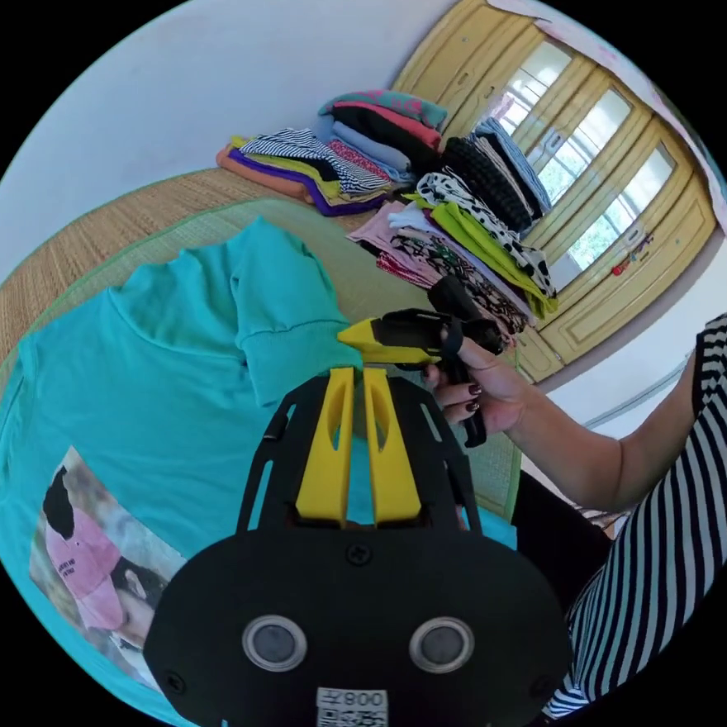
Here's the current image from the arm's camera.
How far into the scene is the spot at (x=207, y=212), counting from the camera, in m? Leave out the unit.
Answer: 0.397
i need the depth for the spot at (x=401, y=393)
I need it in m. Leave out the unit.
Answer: 0.106
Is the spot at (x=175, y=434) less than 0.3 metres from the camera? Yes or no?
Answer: Yes
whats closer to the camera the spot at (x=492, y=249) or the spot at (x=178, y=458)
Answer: spot at (x=178, y=458)
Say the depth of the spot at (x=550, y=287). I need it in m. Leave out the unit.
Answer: 0.454
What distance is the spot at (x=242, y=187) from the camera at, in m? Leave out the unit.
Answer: 0.510
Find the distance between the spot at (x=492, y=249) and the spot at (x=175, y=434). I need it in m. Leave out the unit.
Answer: 0.655
